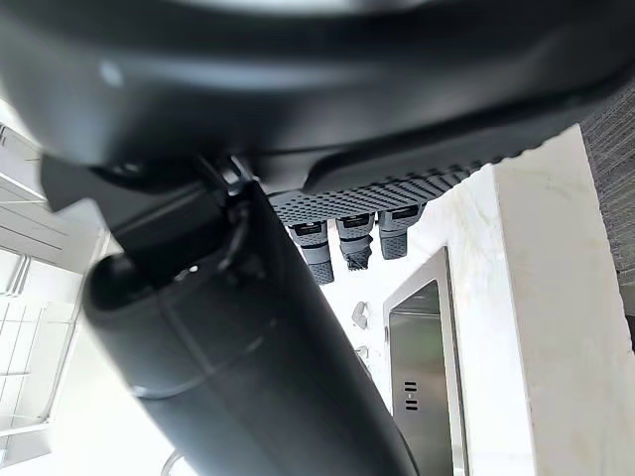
<question>i need the depth for the spot at <532, 324></question>
<answer>0.181 metres</answer>
<question>Work out how far the spot at <384, 174> is from the camera's viewpoint.</question>
<answer>0.072 metres</answer>
<question>Estimate the real-world distance between the spot at <616, 358> and the spot at <281, 401>.</question>
<answer>0.240 metres</answer>
